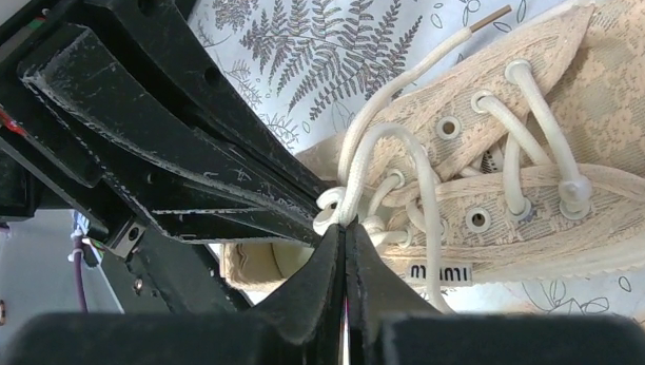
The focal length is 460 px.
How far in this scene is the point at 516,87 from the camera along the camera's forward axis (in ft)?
0.497

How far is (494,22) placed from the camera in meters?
0.214

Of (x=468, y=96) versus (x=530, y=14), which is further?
(x=530, y=14)

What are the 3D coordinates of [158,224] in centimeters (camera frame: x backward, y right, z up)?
(-19.4, -6.8, -1.7)

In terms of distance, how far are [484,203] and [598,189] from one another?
35mm

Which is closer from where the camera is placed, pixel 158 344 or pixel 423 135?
pixel 158 344

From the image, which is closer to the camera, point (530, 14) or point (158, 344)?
point (158, 344)

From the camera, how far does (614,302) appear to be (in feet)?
0.579

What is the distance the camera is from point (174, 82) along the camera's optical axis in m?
0.156

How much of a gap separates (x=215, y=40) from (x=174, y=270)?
0.195 meters

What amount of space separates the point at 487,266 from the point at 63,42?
149mm

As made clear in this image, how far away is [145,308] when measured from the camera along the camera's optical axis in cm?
42.2

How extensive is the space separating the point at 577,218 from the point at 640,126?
3.3 cm

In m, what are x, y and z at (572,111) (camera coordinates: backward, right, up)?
(-0.143, 0.082, 0.023)

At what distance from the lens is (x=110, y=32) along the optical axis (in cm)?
14.6

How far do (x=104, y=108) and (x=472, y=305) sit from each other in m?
0.178

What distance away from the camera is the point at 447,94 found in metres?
0.166

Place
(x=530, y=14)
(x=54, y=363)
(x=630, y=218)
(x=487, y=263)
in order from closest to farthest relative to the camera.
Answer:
(x=54, y=363), (x=630, y=218), (x=487, y=263), (x=530, y=14)

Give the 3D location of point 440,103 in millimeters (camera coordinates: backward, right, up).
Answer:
(-167, 44, 29)

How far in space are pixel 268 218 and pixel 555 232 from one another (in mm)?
107

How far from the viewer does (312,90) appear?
296 millimetres

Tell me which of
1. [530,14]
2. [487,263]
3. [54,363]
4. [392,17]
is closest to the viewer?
[54,363]

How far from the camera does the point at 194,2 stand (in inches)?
15.50
